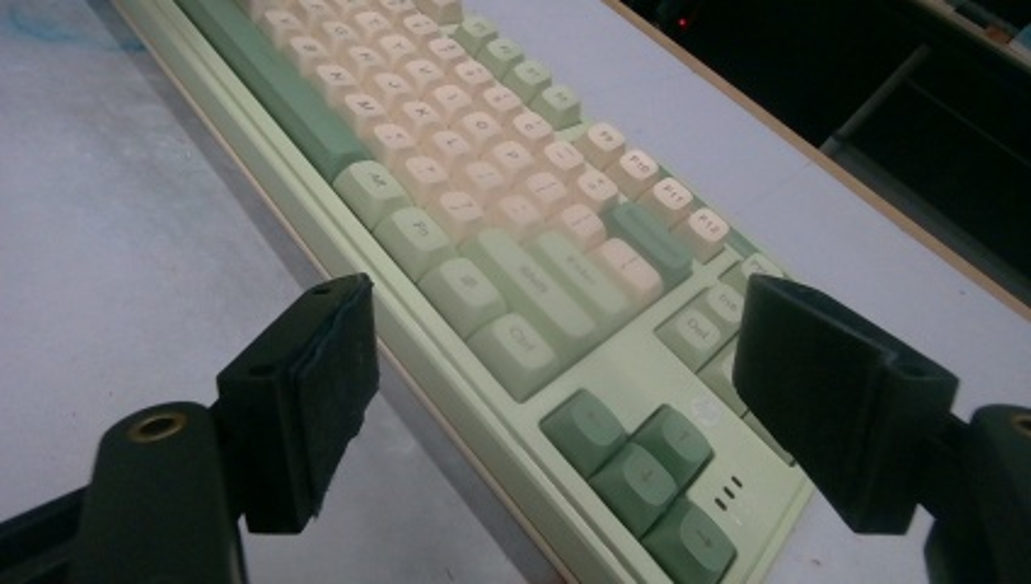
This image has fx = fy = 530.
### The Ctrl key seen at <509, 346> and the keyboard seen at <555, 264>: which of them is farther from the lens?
the keyboard

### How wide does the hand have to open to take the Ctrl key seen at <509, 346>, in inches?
0.8 inches

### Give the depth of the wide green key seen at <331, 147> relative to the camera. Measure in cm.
17.2 centimeters

